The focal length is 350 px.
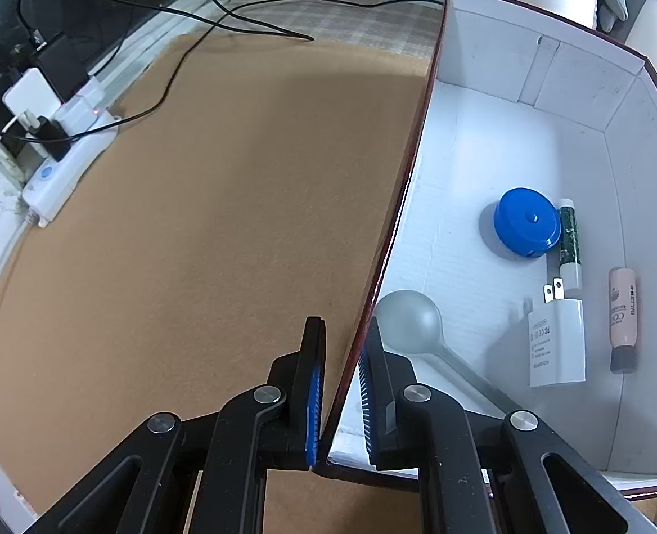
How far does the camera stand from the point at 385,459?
6.8 cm

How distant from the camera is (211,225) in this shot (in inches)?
9.17

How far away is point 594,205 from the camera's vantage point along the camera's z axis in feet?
0.706

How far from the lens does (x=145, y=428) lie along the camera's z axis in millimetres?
67

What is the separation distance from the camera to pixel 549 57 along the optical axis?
0.206 metres

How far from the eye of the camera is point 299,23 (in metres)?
0.342

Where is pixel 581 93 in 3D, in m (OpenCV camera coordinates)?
(0.229, -0.152, 0.220)

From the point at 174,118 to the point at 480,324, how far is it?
0.310 meters

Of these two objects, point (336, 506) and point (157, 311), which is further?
point (157, 311)

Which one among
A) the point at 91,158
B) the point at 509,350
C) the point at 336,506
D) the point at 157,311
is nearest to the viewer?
the point at 336,506

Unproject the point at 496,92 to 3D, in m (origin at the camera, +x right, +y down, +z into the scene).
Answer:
(0.156, -0.159, 0.263)

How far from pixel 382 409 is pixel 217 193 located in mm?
212

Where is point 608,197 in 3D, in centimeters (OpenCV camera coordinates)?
(23.6, -5.3, 21.6)

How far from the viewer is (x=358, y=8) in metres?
0.351

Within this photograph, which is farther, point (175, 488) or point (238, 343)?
point (238, 343)

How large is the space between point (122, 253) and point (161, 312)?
0.063 m

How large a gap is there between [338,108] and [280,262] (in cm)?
14.5

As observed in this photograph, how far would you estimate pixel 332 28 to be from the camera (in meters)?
0.332

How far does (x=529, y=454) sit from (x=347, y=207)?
19.4 centimetres

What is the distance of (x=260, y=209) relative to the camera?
235 mm

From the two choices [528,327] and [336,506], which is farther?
[528,327]

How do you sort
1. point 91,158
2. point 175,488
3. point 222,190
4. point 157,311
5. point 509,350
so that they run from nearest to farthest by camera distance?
1. point 175,488
2. point 509,350
3. point 157,311
4. point 222,190
5. point 91,158

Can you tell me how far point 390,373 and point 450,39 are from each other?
0.908ft
